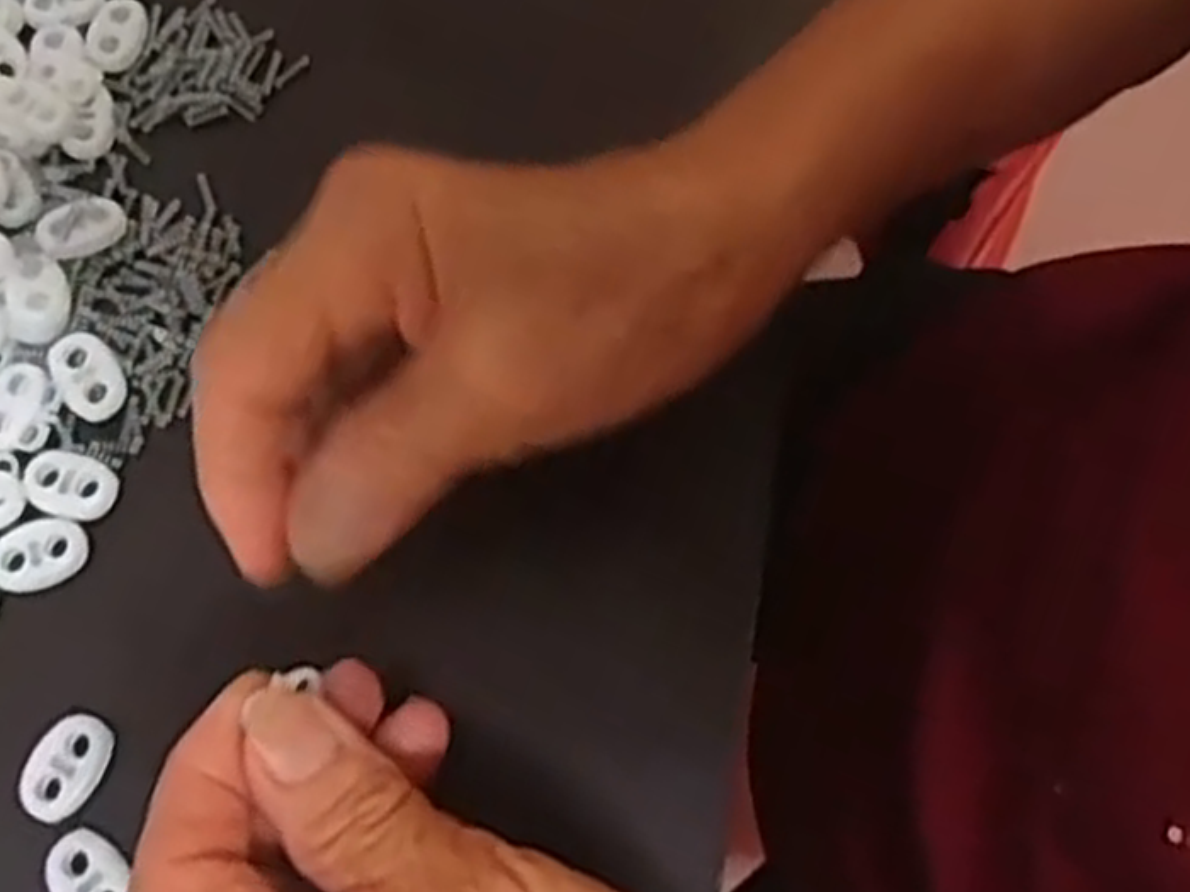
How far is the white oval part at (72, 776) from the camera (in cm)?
27.2
